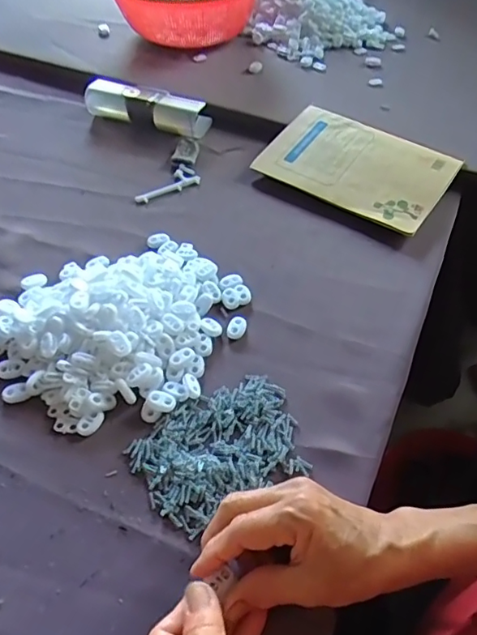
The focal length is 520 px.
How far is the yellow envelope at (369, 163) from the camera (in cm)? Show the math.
Opposite edges: (278, 134), (439, 200)
Actual size ≈ 19.8 cm
Size in the image = √((439 − 278)² + (200 − 134)²) = 174 px
Depth = focal length × actual size ÷ size in the image = 520 × 19.8 ÷ 174 = 59.2 cm
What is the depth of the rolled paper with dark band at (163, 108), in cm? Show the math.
Opposite edges: (84, 94), (211, 122)
Actual size ≈ 16.5 cm
Size in the image = √((211 − 84)² + (122 − 94)²) = 130 px
Depth = focal length × actual size ÷ size in the image = 520 × 16.5 ÷ 130 = 66.0 cm
